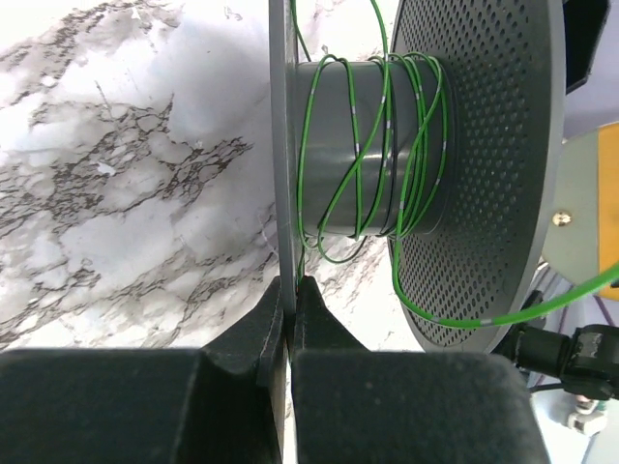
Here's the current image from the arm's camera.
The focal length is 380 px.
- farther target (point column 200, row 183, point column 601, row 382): point column 601, row 382
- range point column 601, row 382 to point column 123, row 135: 561 mm
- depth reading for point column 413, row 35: 178 mm
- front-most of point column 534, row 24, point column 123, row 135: point column 534, row 24
